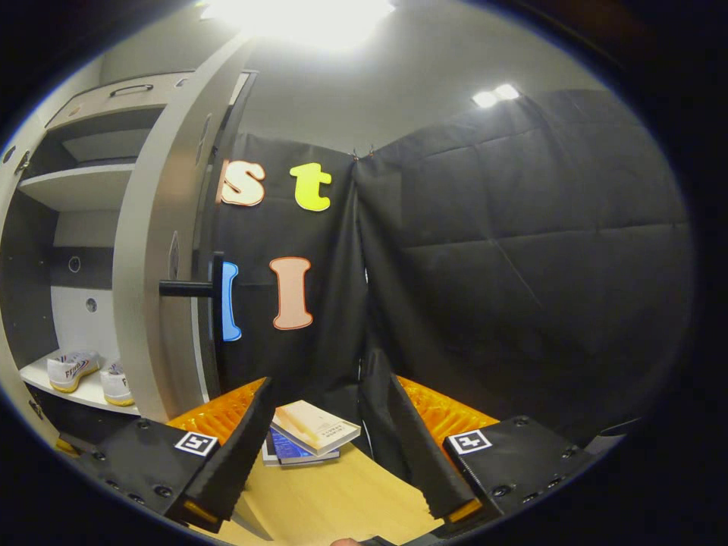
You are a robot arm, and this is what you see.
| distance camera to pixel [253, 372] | 77.4 centimeters. |
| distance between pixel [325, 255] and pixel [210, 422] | 95.7 centimeters. |
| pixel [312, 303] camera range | 95.7 centimeters. |
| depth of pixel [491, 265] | 57.5 centimeters. |
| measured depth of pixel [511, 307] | 51.9 centimeters. |
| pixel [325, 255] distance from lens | 101.1 centimeters. |
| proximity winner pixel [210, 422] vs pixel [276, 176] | Pixel [210, 422]. |
